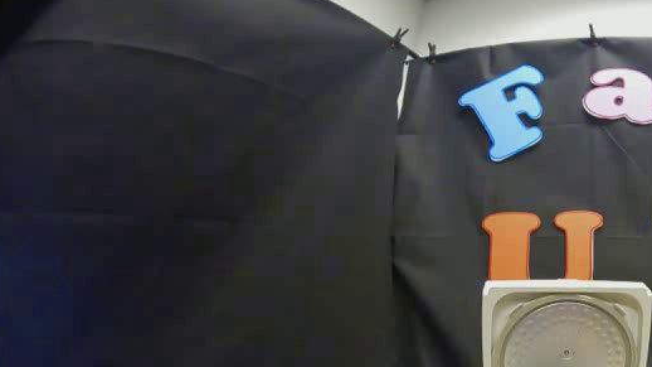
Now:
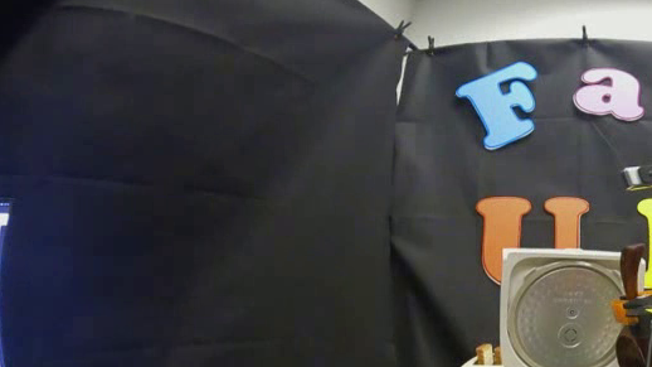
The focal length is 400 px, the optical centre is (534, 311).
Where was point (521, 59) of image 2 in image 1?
[526, 63]
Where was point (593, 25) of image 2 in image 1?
[600, 23]
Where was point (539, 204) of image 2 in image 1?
[549, 220]
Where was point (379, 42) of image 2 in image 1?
[375, 52]
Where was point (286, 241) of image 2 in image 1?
[278, 268]
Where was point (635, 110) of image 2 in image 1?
[650, 112]
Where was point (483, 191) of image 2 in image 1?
[490, 206]
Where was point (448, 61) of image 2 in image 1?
[450, 68]
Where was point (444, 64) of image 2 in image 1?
[446, 72]
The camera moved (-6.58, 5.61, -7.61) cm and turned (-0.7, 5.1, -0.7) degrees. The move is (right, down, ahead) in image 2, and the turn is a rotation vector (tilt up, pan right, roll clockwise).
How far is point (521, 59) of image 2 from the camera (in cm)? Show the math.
In image 1: (526, 63)
Lens distortion: too large to triangulate
Depth ≈ 112.4 cm
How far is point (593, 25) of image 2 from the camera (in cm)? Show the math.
In image 1: (600, 23)
Lens distortion: too large to triangulate
Depth ≈ 111.1 cm
